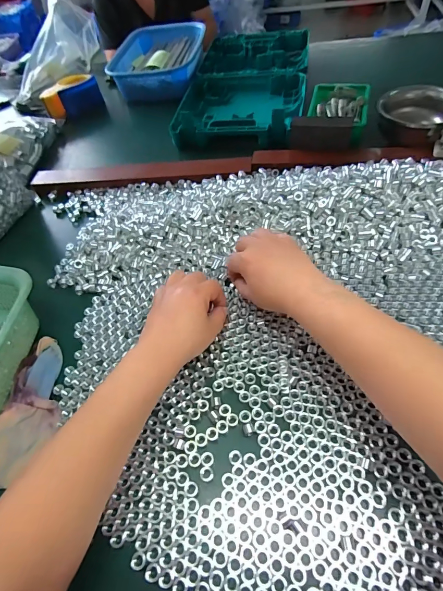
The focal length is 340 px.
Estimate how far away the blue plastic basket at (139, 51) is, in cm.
83.4
